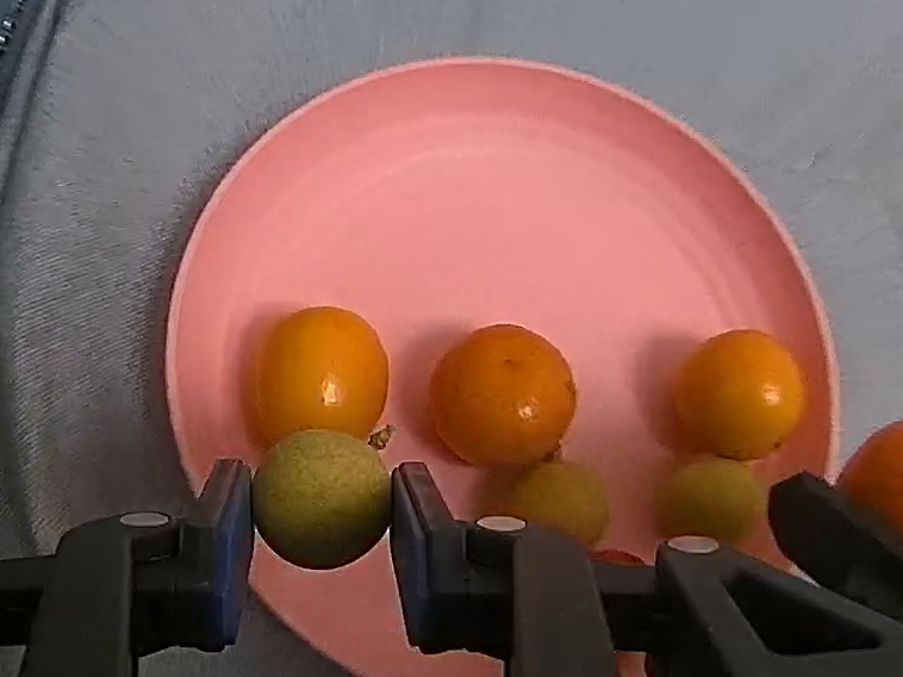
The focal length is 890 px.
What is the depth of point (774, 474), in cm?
23.5
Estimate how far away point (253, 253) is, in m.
0.255
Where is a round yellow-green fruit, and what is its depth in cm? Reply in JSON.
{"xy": [319, 495], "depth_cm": 13.1}
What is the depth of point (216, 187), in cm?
26.4
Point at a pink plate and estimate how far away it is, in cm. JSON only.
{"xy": [438, 199], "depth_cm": 27.5}
